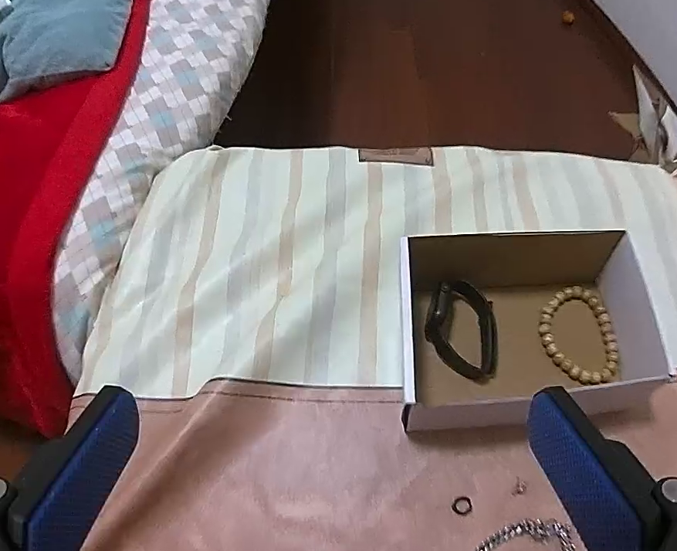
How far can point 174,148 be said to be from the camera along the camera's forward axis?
1.687 feet

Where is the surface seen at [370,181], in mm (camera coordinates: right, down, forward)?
(31, -89, 440)

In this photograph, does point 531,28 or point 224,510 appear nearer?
point 224,510

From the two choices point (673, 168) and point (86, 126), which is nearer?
point (86, 126)

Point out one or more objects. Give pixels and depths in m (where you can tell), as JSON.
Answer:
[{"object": "thick silver chain bracelet", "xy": [521, 548]}, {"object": "wooden bead bracelet", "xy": [577, 335]}, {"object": "dark ring", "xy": [461, 505]}, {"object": "black wristband", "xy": [461, 330], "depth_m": 0.355}, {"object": "open white cardboard box", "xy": [641, 303], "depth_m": 0.288}]

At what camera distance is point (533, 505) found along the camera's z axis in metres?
0.279

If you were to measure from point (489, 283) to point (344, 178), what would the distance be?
0.558 feet

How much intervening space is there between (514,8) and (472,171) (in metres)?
1.479

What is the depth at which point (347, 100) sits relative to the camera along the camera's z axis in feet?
4.048

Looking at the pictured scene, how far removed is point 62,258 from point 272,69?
113.9 cm

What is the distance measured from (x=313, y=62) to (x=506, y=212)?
113.5cm

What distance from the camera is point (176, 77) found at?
56.3 centimetres

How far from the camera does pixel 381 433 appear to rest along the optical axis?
320 millimetres

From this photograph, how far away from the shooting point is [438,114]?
1174mm

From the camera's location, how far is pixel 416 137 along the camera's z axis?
113.2 centimetres

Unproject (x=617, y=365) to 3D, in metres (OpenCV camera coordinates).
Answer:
(0.219, 0.073, 0.321)

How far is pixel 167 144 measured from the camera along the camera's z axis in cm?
50.9

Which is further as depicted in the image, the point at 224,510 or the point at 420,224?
the point at 420,224
